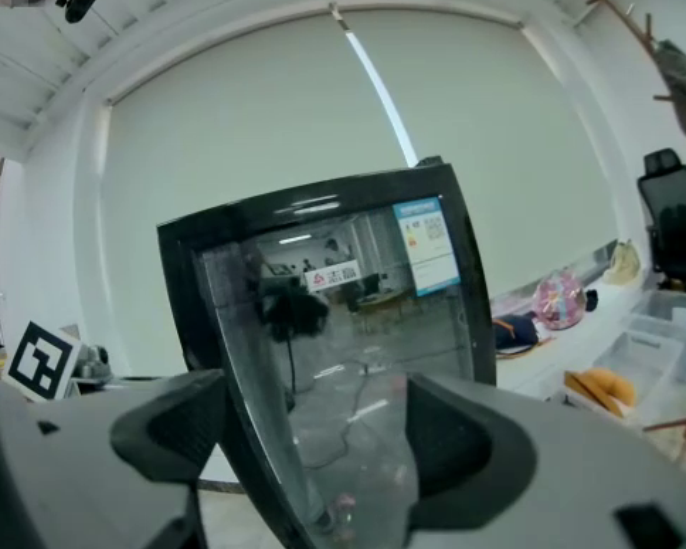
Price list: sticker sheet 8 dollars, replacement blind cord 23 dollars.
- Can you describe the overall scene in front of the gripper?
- A dark-framed, glass-fronted appliance stands tilted in view between the gripper's two jaws, with reflections of a room on its glass. Behind it are large pale blinds in a white-walled room. Assorted items sit on a white ledge and in clear bins to the right, and a black and white square marker is on the left.
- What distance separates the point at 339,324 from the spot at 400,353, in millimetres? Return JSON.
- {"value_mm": 92}
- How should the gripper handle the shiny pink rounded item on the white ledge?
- Grip it gently around its sides and lift it slowly so it isn't squashed or dropped.
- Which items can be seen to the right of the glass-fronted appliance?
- A pink shiny rounded item, a dark blue item, a yellowish item, clear plastic bins, an orange-yellow item and a black chair
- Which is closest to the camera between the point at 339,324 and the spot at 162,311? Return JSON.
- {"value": "point at 339,324"}
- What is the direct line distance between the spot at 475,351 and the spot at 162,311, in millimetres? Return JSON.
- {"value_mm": 1223}
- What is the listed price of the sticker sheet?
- 8 dollars
